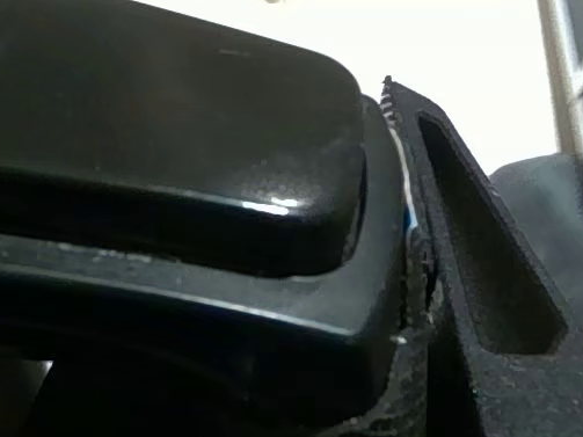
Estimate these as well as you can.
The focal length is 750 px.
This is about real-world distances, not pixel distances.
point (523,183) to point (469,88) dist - 0.110 m
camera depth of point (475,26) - 0.606 m
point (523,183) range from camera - 0.479 m
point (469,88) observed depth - 0.559 m
